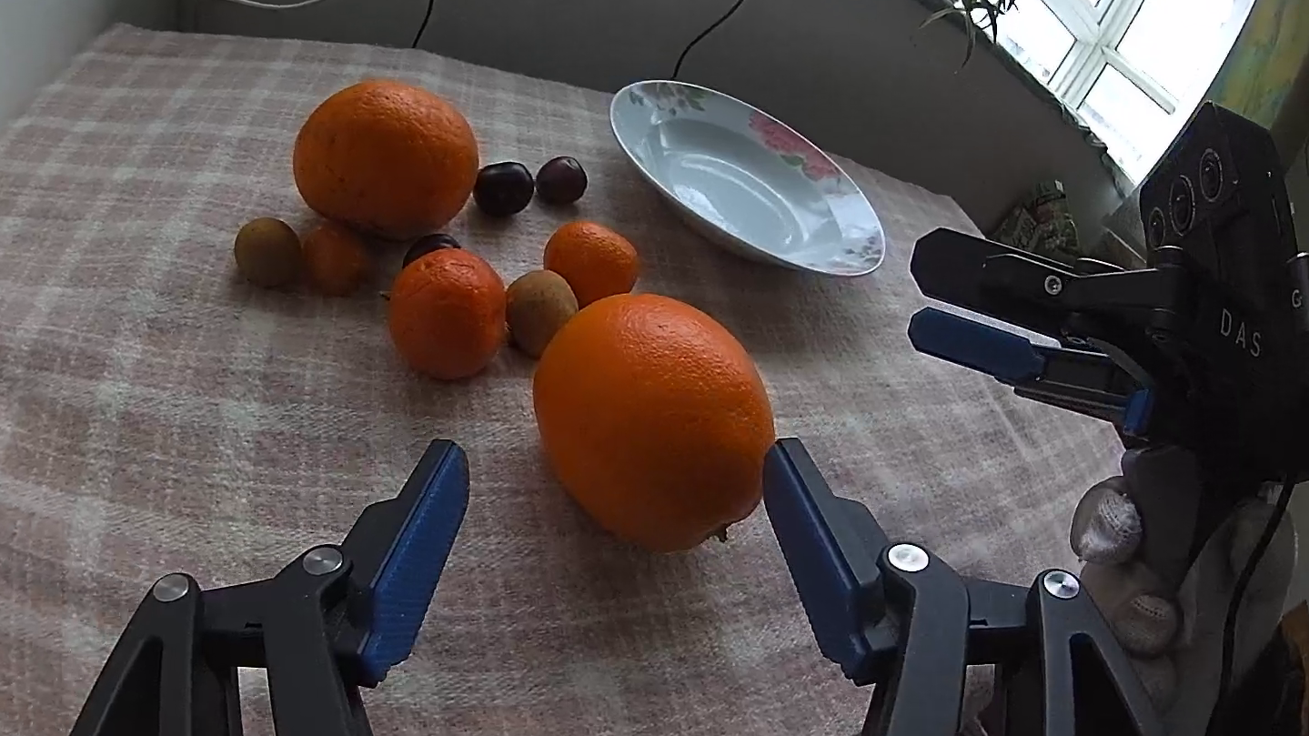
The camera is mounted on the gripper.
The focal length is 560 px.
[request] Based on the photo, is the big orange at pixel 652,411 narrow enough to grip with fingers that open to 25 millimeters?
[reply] No
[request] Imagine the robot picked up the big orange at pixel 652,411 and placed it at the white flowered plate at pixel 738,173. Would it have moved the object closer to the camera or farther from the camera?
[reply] Farther
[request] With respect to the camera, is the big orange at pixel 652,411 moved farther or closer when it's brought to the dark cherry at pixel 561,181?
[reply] Farther
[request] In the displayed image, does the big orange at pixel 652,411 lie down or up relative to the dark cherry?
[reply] Down
